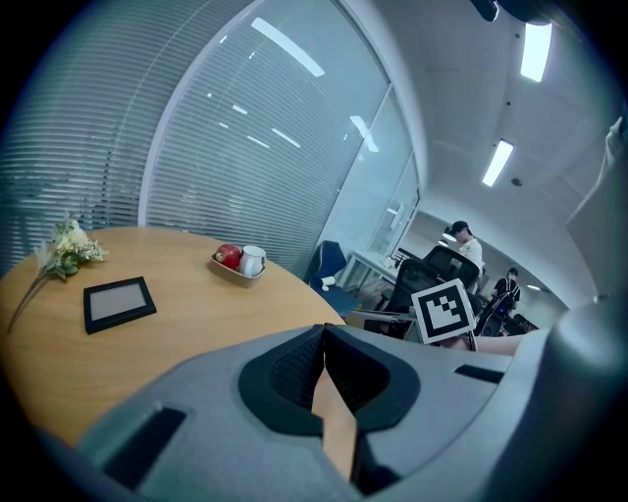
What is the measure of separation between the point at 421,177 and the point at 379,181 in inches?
70.01

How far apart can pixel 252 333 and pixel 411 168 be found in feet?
8.91

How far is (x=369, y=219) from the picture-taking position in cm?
167.0

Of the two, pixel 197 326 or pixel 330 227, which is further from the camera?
pixel 330 227

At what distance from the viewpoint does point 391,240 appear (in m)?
2.79

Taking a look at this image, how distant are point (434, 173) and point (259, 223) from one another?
419.8cm

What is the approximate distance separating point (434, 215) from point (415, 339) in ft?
13.52

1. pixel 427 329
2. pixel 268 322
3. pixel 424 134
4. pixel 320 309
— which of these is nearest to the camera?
pixel 427 329

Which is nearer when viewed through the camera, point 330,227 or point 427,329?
point 427,329

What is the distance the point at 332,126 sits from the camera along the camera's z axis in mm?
757

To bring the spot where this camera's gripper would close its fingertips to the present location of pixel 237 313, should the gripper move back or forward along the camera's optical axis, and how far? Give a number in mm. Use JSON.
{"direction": "forward", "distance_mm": 203}

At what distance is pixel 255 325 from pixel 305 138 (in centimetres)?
89.2

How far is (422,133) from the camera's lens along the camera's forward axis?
1584mm

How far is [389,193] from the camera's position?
1.74 meters

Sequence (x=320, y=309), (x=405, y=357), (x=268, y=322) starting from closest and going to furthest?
(x=405, y=357) → (x=268, y=322) → (x=320, y=309)

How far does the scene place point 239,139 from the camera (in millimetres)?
506

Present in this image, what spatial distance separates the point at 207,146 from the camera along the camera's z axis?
0.44 metres

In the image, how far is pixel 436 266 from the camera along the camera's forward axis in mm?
695

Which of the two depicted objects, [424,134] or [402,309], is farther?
[424,134]

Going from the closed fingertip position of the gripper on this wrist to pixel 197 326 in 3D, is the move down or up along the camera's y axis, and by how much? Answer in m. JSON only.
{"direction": "down", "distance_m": 0.097}

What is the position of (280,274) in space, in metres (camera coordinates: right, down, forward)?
(-0.152, 0.090, 0.578)

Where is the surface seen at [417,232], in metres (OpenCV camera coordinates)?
(2.685, -0.510, 3.560)

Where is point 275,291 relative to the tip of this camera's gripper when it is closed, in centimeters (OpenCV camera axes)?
(-14.7, 7.6, 34.9)

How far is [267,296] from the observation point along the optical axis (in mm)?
420

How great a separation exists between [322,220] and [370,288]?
234.4cm

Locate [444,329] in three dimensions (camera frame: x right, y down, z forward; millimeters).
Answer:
(144, 90, 128)

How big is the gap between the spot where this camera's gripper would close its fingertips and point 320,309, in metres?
0.39
